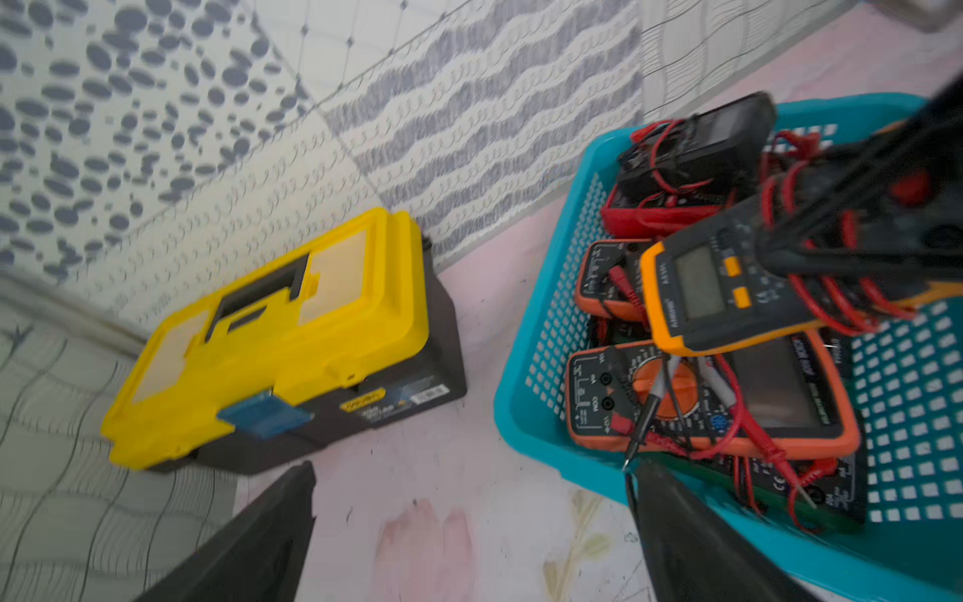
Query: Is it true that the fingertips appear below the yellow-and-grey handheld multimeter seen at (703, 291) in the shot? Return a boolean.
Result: true
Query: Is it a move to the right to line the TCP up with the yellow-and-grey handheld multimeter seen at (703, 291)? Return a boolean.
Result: true
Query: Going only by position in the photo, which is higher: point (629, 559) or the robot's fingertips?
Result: the robot's fingertips
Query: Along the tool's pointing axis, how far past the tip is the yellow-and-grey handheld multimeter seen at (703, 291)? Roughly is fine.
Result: approx. 10 centimetres
